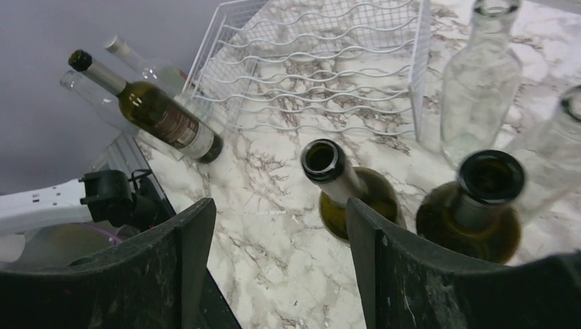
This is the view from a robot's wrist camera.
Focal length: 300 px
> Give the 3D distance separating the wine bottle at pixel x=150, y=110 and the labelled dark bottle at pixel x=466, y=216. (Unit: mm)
roughly 459 mm
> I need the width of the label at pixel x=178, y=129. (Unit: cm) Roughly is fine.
roughly 6 cm
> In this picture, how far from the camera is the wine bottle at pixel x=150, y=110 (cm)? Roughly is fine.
roughly 47 cm
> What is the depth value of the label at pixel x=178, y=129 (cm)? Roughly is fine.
roughly 52 cm
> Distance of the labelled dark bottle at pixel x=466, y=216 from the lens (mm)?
roughly 174 mm
